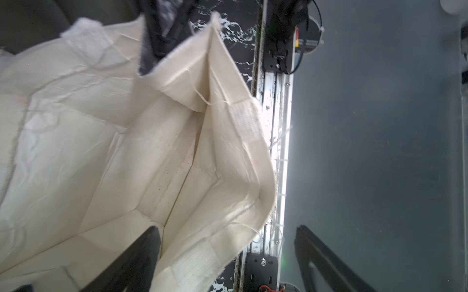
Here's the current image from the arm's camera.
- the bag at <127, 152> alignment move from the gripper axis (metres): left: 0.186 / down: 0.063
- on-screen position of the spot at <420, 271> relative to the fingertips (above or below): below
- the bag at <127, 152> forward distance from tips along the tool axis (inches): 7.8
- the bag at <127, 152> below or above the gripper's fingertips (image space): above
